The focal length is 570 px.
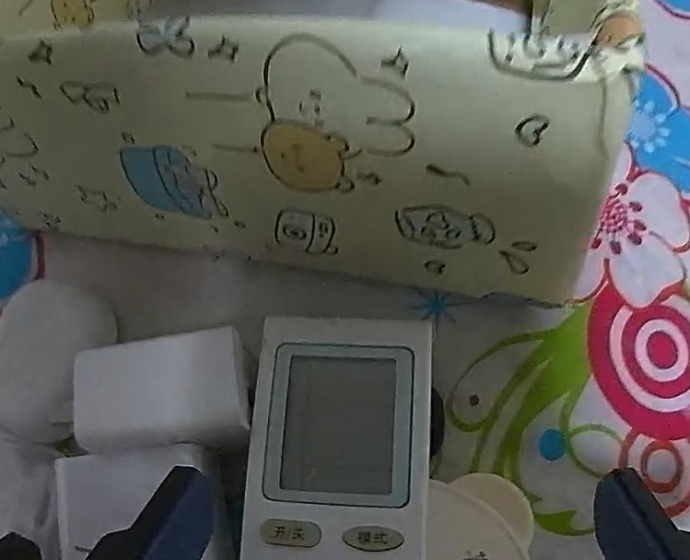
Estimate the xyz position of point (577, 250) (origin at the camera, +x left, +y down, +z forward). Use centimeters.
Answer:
(-5.5, -0.8, 12.7)

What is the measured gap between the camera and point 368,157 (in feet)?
0.377

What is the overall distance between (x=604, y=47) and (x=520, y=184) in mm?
34

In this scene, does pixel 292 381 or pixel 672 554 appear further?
pixel 292 381

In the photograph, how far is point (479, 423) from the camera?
15.8cm

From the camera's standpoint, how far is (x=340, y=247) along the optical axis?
155 mm

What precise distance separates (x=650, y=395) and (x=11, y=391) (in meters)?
0.202

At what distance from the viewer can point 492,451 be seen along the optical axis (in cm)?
15.4

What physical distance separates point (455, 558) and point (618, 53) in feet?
0.409

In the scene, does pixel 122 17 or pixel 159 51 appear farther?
pixel 122 17

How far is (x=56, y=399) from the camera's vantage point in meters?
0.154

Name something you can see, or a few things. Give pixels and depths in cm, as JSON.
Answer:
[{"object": "remote control", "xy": [336, 555], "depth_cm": 12.0}, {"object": "storage box", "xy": [270, 137], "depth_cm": 11.5}]

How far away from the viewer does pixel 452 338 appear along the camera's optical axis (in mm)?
169

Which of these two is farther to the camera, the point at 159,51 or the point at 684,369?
the point at 684,369

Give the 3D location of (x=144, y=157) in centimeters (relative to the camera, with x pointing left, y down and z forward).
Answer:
(5.0, -3.1, 13.3)

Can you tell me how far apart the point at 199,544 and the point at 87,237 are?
5.14 inches

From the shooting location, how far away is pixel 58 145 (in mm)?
135

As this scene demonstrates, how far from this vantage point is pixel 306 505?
126mm
